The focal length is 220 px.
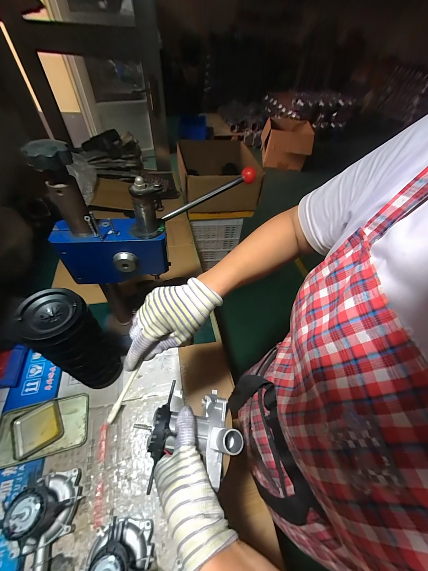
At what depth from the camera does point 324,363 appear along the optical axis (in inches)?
7.81

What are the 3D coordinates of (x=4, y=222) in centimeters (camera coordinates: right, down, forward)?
(-78.7, -23.6, 83.9)

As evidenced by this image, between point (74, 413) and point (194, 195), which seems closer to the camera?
point (74, 413)

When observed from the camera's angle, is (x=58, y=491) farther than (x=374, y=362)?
Yes

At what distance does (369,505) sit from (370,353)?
0.317 ft

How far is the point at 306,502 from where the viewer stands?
28.4 centimetres

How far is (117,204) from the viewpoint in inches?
41.92

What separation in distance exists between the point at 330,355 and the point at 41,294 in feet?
1.503

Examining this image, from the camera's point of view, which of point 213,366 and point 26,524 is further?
point 213,366

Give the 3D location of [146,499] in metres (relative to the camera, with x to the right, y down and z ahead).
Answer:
(-0.143, 0.456, 0.477)

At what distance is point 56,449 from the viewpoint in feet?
1.696

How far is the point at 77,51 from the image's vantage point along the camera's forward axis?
1.459m

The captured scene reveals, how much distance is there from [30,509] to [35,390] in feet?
0.912

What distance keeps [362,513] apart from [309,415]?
6.4 centimetres

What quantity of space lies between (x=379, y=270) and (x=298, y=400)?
14.6 cm

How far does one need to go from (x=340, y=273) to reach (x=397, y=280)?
2.13 inches

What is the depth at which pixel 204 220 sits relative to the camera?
4.296 feet

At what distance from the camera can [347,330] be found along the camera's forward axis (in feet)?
0.613

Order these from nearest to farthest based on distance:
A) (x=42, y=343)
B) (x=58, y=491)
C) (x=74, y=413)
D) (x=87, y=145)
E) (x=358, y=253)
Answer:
1. (x=358, y=253)
2. (x=42, y=343)
3. (x=58, y=491)
4. (x=74, y=413)
5. (x=87, y=145)

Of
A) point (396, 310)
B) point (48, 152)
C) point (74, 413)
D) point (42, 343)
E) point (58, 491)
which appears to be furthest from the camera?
point (74, 413)

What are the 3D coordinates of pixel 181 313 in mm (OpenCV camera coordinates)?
(-44, 39, 306)

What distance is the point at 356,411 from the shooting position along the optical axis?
0.162 metres

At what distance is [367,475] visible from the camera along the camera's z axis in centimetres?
14.6
